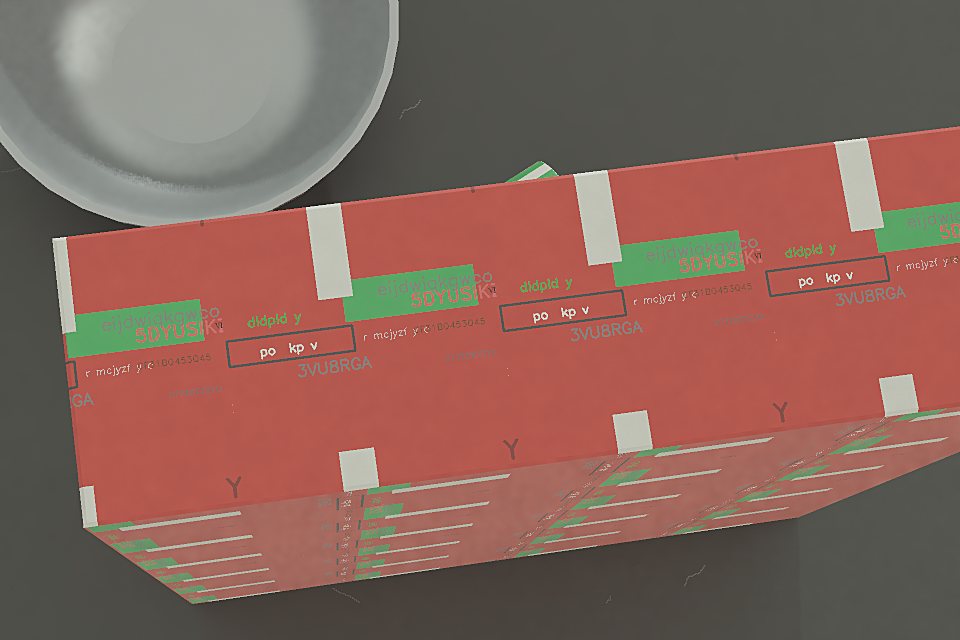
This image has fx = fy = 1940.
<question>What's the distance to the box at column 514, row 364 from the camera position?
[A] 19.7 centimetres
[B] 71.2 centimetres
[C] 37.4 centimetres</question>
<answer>[C]</answer>
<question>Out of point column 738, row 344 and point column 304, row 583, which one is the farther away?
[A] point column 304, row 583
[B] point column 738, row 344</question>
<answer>[A]</answer>
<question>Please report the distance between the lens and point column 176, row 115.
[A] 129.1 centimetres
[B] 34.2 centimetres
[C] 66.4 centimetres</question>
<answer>[C]</answer>
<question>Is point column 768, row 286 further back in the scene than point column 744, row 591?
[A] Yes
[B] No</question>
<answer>[B]</answer>
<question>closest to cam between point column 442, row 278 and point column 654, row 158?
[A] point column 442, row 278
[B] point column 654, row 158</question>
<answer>[A]</answer>
